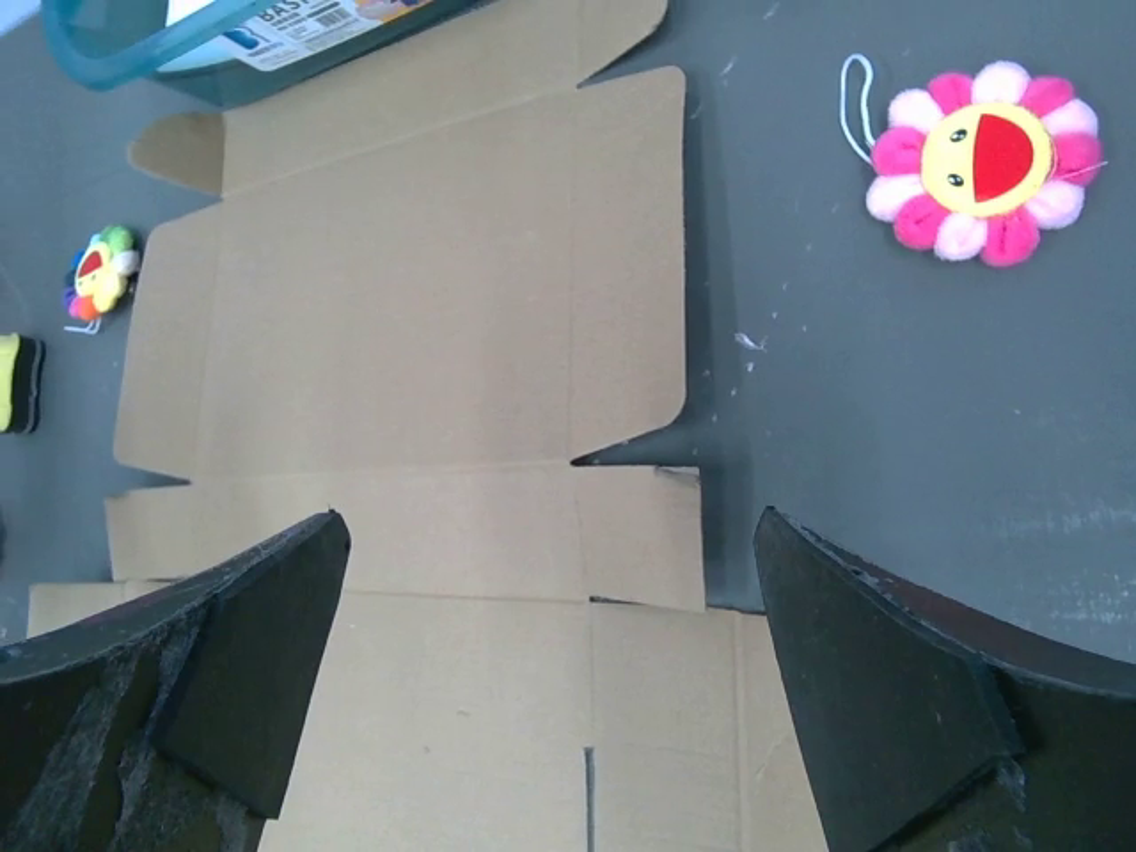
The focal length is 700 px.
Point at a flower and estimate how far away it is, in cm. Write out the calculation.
Location: (987, 160)
Endpoints: (888, 130), (1083, 195)
Apparent span = √((1083 − 888)² + (195 − 130)²) = 206 px
Real span ≈ 6.6 cm
Depth = focal length × real span / apparent span = 700 × 6.6 / 206 = 22.4 cm
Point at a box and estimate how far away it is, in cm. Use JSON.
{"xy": [419, 309], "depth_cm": 35.8}
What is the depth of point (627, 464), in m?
0.30
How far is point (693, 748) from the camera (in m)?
0.27
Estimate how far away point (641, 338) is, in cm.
29.7
